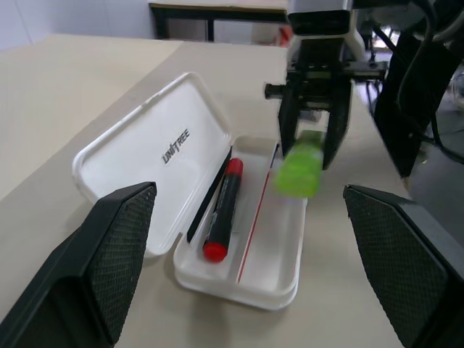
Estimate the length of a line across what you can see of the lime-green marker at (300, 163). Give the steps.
Real span ≈ 2.8 cm
Opposite edges: (284, 160), (321, 167)
Apparent span = √((321 - 284)² + (167 - 160)²) = 38 px
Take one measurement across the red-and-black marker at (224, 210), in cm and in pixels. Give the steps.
Real span ≈ 1.6 cm
Opposite edges: (214, 208), (233, 212)
Apparent span = √((233 - 214)² + (212 - 208)²) = 19 px
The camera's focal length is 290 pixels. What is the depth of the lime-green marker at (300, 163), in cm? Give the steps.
Depth = focal length × real span / apparent span = 290 × 2.8 / 38 = 21.4 cm
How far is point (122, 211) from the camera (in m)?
0.073
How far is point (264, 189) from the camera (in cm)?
27.6
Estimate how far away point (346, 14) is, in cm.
19.6
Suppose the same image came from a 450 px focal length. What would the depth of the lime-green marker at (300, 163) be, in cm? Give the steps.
Depth = focal length × real span / apparent span = 450 × 2.8 / 38 = 33.2 cm
